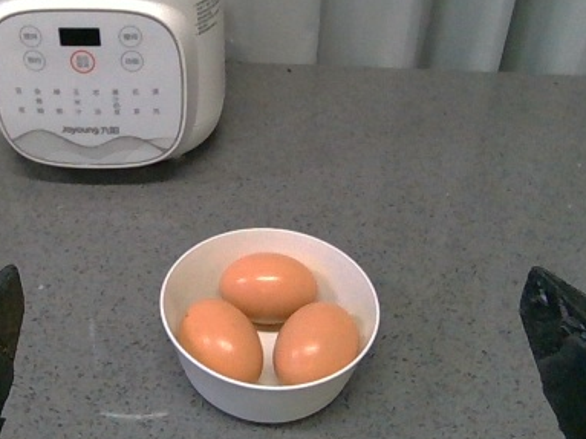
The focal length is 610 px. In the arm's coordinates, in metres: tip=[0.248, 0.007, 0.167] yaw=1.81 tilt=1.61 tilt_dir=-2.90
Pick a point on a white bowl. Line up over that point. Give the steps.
White bowl: at (271, 395)
Where the gripper would land: below the image
Error right in the image ~ 0.017 m
Error up in the image ~ 0.125 m
Image right, in the arm's axes = (cos(yaw), sin(yaw)) = (cos(1.81), sin(1.81)) = (-0.237, 0.972)
Image up, in the arm's axes = (-sin(yaw), cos(yaw)) = (-0.972, -0.237)
Move = error right * image right + error up * image up = 0.017 * (-0.237, 0.972) + 0.125 * (-0.972, -0.237) = (-0.126, -0.013) m
Target = tip + move = (0.248, 0.007) + (-0.126, -0.013) = (0.122, -0.006) m
Distance to move = sqrt((-0.126)**2 + (-0.013)**2) = 0.127 m
Already lined up (within 0.02 m)? 0.127 >= 0.02, so no
